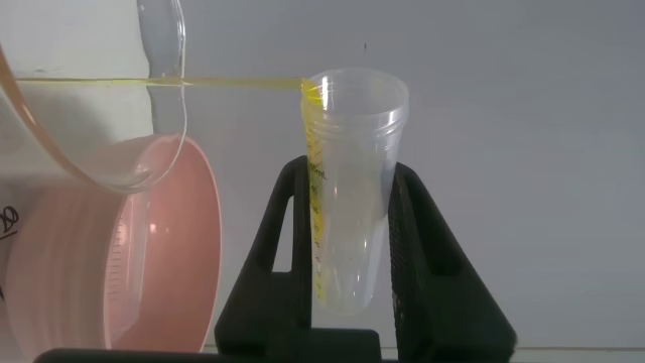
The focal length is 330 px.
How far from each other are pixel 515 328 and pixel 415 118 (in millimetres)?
273

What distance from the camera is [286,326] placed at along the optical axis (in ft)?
0.226

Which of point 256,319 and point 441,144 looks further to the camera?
point 441,144

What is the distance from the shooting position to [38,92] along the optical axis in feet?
0.580

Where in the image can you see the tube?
[347,202]

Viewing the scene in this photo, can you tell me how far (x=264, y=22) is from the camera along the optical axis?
0.277 meters

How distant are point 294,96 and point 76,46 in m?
0.159

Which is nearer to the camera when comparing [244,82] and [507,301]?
[244,82]

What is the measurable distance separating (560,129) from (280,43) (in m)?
0.272

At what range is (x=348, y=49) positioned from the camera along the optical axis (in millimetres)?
284

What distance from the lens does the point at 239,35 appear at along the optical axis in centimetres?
28.0

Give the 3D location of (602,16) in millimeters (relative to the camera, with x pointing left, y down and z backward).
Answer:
(-243, -145, -280)

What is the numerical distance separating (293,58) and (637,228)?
0.391 m

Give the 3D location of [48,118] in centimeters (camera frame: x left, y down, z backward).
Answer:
(15.4, -3.8, -18.4)

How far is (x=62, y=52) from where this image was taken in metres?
0.193

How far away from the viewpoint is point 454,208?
327 mm

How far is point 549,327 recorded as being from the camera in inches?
14.68

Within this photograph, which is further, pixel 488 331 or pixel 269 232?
pixel 269 232
